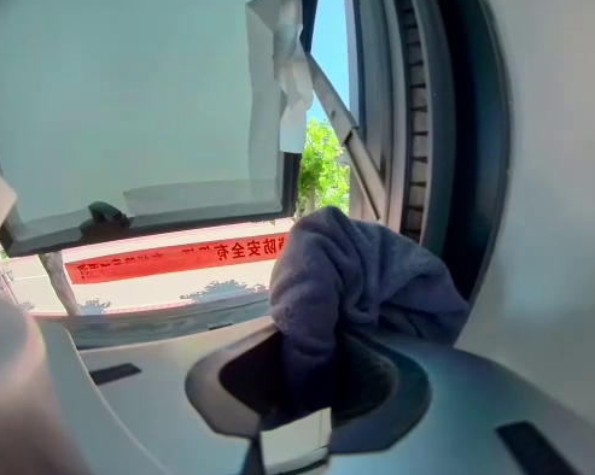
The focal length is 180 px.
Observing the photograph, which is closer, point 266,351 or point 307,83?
point 266,351

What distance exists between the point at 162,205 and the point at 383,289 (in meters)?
0.409

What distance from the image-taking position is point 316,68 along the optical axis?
0.671ft

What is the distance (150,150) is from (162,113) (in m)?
0.069

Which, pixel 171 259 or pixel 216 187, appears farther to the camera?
pixel 171 259

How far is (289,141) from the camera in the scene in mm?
248

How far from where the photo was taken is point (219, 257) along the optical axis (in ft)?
5.358

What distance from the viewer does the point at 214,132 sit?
0.942 feet

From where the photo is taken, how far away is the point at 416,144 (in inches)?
4.15

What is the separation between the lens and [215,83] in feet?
0.784

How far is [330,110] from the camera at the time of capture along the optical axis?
0.698ft

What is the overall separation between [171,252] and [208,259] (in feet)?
1.060

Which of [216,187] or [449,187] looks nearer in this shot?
[449,187]

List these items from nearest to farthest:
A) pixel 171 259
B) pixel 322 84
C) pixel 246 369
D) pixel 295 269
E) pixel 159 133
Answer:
1. pixel 246 369
2. pixel 295 269
3. pixel 322 84
4. pixel 159 133
5. pixel 171 259

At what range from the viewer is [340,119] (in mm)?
200

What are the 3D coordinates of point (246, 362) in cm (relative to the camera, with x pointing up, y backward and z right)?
(-5.2, -6.7, -2.2)

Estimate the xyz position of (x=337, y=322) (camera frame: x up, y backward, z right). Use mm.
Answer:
(-47, -94, 21)

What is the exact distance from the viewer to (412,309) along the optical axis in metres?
0.092

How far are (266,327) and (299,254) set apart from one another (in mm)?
41

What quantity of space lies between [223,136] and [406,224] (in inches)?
12.97

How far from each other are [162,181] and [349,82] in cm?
37.1

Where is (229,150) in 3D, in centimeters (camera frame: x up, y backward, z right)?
(16.4, -31.6, -13.1)

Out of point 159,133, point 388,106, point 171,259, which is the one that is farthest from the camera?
point 171,259
